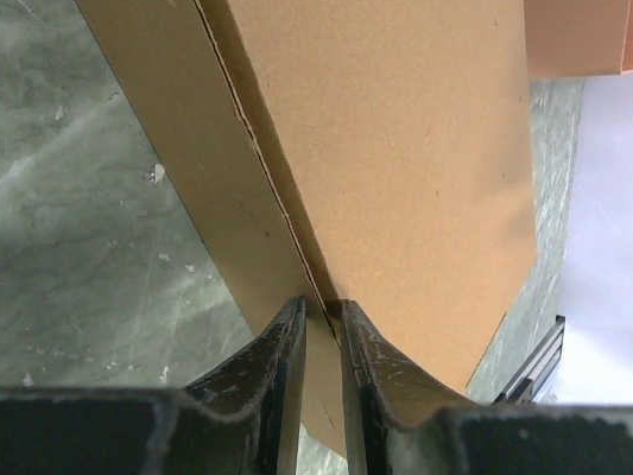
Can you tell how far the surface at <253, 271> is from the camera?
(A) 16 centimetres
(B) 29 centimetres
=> A
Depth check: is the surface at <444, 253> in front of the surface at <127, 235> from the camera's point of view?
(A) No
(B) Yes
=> A
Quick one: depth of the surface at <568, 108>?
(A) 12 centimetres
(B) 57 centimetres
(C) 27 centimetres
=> B
